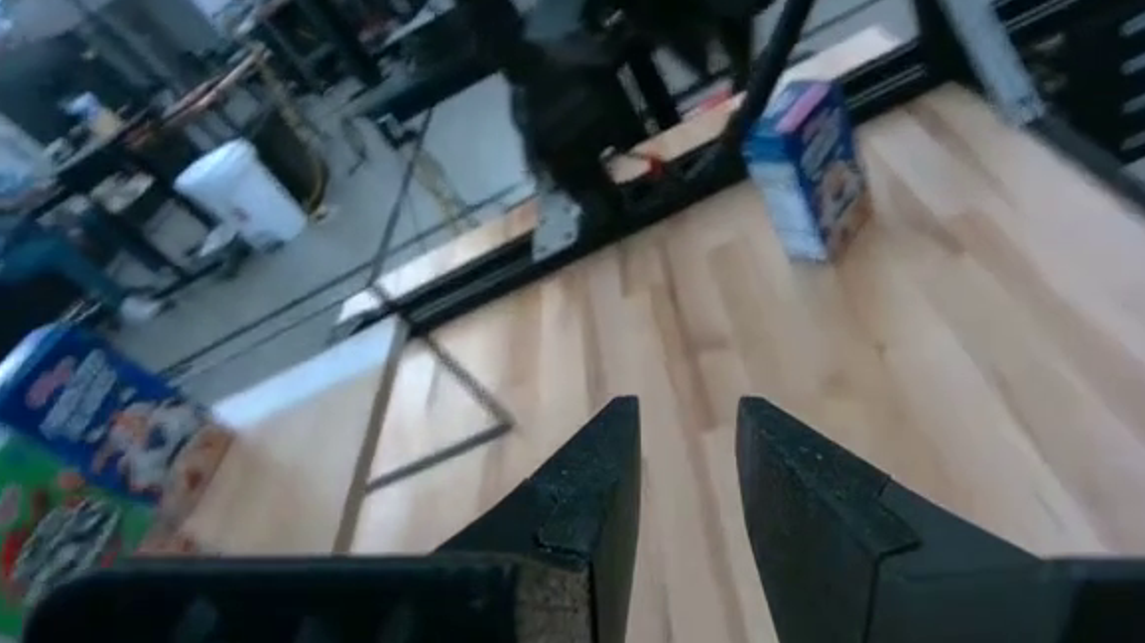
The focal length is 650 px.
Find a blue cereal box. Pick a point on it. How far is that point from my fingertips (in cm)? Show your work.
Where the fingertips would meet: pixel (690, 424), depth ≈ 11.0 cm
Blue cereal box: pixel (798, 143), depth ≈ 44.8 cm
Ahead = object depth - fingertip depth = 44.8 - 11.0 = 33.8 cm
Right of the fingertips ≈ 10.7 cm
Down from the fingertips ≈ -13.6 cm
Distance = √(ahead² + right² + down²) = √(33.8² + 10.7² + (-13.6)²) = 38.0 cm
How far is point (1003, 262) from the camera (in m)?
0.43
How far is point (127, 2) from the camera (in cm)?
417.3
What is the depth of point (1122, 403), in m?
0.34
